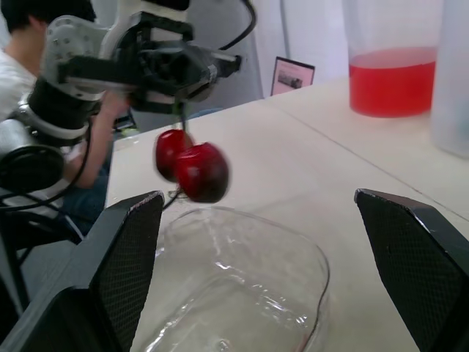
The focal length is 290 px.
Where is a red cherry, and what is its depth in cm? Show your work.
Location: (202, 172)
Opposite edges: (202, 144), (202, 202)
Apparent size = 202 − 144 = 58 px
Real size ≈ 2.9 cm
Distance from the camera = focal length × real size ÷ apparent size = 290 × 2.9 ÷ 58 = 14.5 cm
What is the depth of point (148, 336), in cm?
25.6
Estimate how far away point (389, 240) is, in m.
0.081
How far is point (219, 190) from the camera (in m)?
0.142
